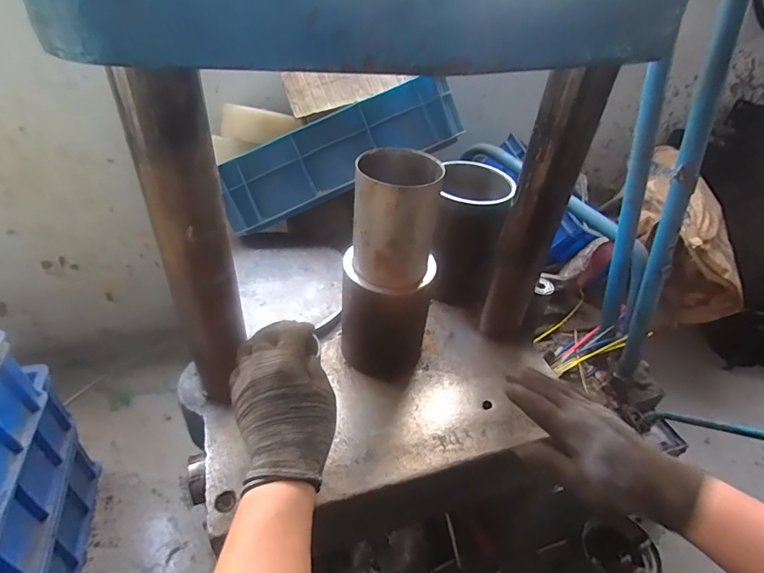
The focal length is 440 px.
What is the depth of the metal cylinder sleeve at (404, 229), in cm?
50.0
